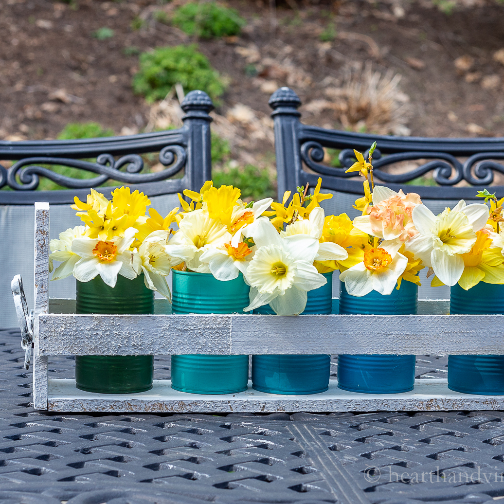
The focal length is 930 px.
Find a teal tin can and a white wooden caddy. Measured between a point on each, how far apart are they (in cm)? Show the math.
Teal tin can: pixel (490, 364), depth ≈ 90.2 cm
White wooden caddy: pixel (298, 341), depth ≈ 85.4 cm
Offset across the image ≈ 18.8 cm
Depth offset = 90.2 − 85.4 = 4.8 cm
Straight-line distance = √(offset across the image² + depth offset²) = √(18.8² + 4.8²) = 19.4 cm
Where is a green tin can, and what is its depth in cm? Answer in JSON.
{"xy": [114, 366], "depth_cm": 88.4}
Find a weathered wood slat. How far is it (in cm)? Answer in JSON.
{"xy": [296, 334], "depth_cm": 85.4}
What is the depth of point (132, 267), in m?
0.86
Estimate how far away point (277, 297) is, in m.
0.85
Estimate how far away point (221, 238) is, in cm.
86.2
